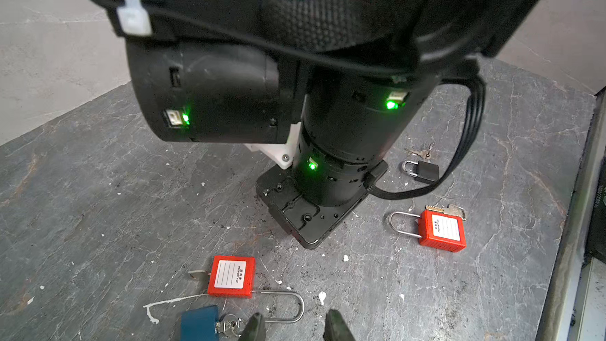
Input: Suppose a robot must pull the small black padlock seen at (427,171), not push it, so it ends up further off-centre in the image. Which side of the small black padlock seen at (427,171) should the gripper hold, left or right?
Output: right
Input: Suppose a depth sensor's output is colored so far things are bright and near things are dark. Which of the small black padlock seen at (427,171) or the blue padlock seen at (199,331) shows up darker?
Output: the blue padlock
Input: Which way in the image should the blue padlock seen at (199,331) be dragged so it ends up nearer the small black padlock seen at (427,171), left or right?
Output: right
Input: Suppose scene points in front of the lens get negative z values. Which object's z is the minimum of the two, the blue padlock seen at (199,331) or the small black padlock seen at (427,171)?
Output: the small black padlock
